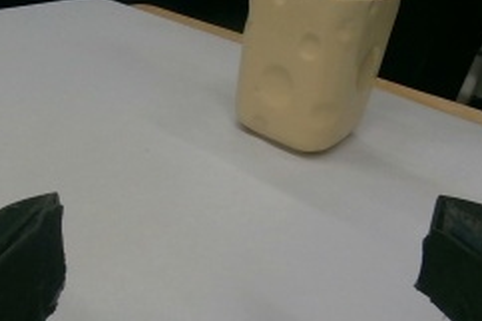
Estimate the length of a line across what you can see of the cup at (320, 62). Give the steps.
Actual size ≈ 9.5 cm
Opposite edges: (244, 44), (376, 76)
Apparent size = √((376 − 244)² + (76 − 44)²) = 136 px
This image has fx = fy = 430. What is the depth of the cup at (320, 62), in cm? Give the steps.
Distance = focal length × actual size / apparent size = 430 × 9.5 / 136 = 30.0 cm
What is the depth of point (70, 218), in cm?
24.2
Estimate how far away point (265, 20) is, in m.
0.284
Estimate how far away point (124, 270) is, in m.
0.214
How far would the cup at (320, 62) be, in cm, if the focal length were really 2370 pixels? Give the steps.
Distance = focal length × actual size / apparent size = 2370 × 9.5 / 136 = 165.6 cm
